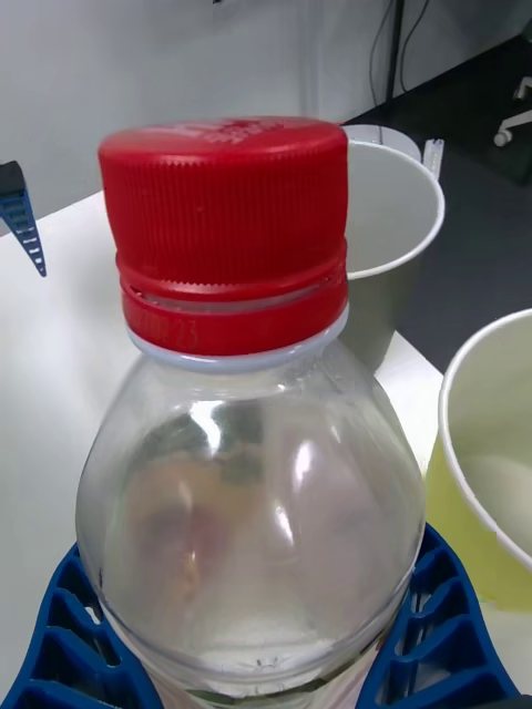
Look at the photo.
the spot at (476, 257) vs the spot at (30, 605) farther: The spot at (476, 257).
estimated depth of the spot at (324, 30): 1.78 m.
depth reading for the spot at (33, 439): 0.57 m.
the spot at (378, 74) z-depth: 2.12 m.
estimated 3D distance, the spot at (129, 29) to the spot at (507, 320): 1.62 m.
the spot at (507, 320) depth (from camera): 0.31 m.
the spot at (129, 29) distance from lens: 1.40 m.
